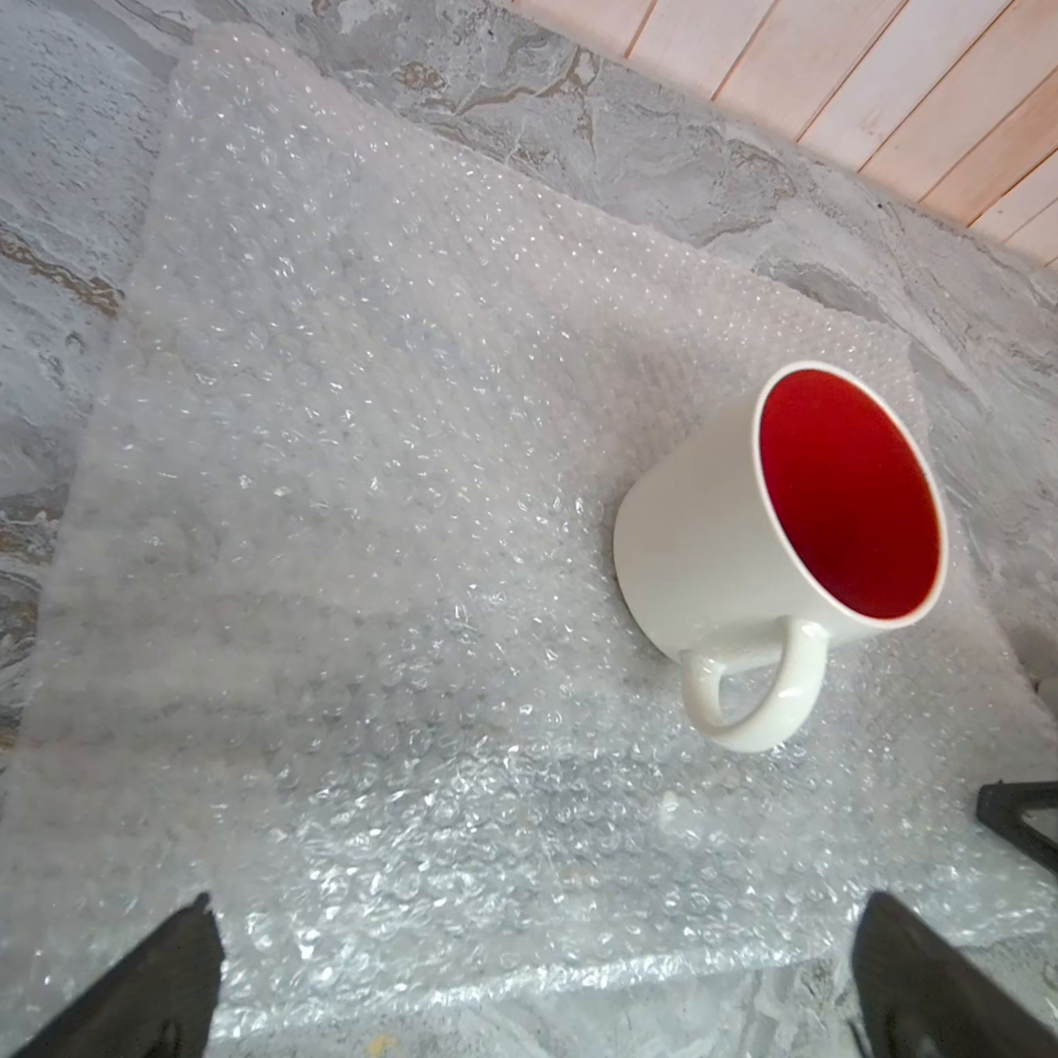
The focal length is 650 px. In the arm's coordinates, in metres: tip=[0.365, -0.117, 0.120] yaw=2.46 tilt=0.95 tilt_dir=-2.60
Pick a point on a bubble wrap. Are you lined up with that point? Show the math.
Bubble wrap: at (354, 720)
Spot straight below the gripper: (377, 889)
Offset right in the picture ~ -0.011 m
Offset up in the picture ~ 0.044 m
Picture right, in the arm's axes = (cos(yaw), sin(yaw)) = (cos(2.46), sin(2.46)) = (-0.777, 0.630)
Picture up, in the arm's axes = (-sin(yaw), cos(yaw)) = (-0.630, -0.777)
Move = offset right * picture right + offset up * picture up = -0.011 * (-0.777, 0.630) + 0.044 * (-0.630, -0.777) = (-0.019, -0.041) m
New position = tip + move = (0.365, -0.117) + (-0.019, -0.041) = (0.346, -0.158) m
Distance to move = sqrt((-0.019)**2 + (-0.041)**2) = 0.045 m
Lined up (within 0.02 m)? 0.045 >= 0.02, so no
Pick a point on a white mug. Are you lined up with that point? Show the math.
White mug: at (727, 563)
Spot straight below the gripper: (377, 889)
Offset right in the picture ~ 0.092 m
Offset up in the picture ~ 0.089 m
Picture right, in the arm's axes = (cos(yaw), sin(yaw)) = (cos(2.46), sin(2.46)) = (-0.777, 0.630)
Picture up, in the arm's axes = (-sin(yaw), cos(yaw)) = (-0.630, -0.777)
Move = offset right * picture right + offset up * picture up = 0.092 * (-0.777, 0.630) + 0.089 * (-0.630, -0.777) = (-0.128, -0.011) m
New position = tip + move = (0.365, -0.117) + (-0.128, -0.011) = (0.237, -0.128) m
Distance to move = sqrt((-0.128)**2 + (-0.011)**2) = 0.128 m
Lined up (within 0.02 m)? 0.128 >= 0.02, so no
